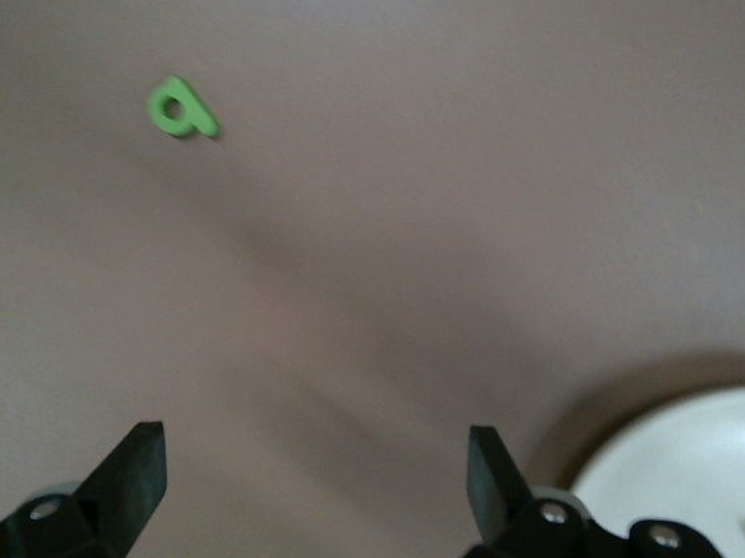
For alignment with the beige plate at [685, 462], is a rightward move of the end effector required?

yes

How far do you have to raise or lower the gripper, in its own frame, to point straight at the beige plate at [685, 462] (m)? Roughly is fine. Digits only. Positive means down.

0.07

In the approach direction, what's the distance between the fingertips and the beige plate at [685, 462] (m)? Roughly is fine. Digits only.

0.10

